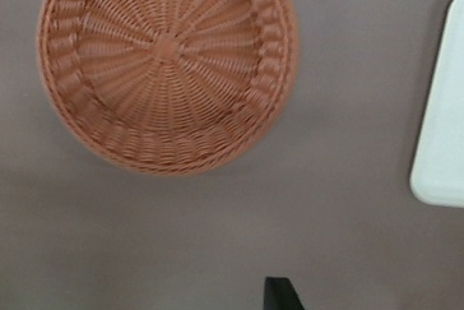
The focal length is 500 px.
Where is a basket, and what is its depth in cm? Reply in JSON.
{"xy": [170, 33], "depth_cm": 58.6}
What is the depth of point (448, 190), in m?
0.614
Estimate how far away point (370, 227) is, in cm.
64.1
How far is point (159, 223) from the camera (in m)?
0.668
